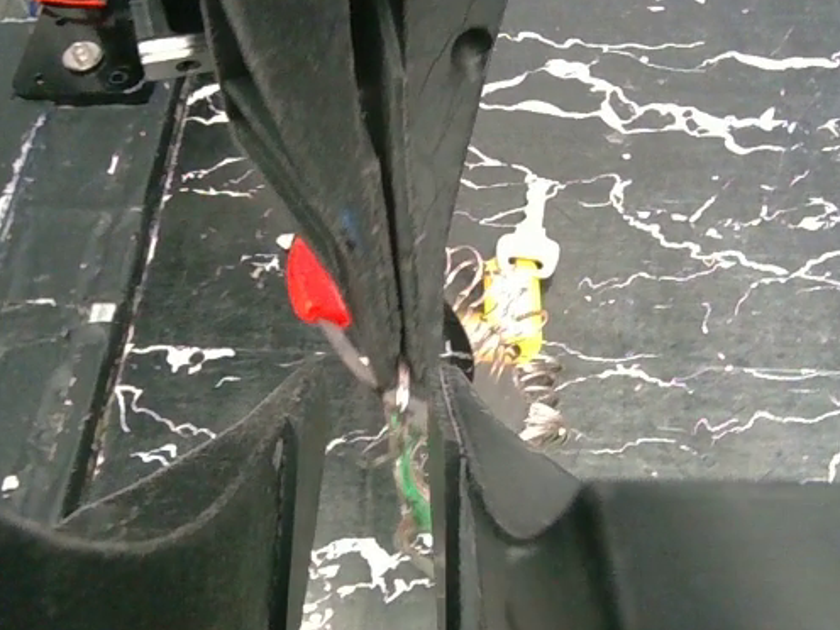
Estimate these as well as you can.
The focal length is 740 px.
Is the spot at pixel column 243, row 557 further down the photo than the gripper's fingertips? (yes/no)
yes
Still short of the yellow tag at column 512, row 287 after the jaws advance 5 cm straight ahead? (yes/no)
yes
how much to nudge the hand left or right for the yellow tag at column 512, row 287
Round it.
right by 5 cm
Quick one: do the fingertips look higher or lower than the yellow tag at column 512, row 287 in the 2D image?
lower
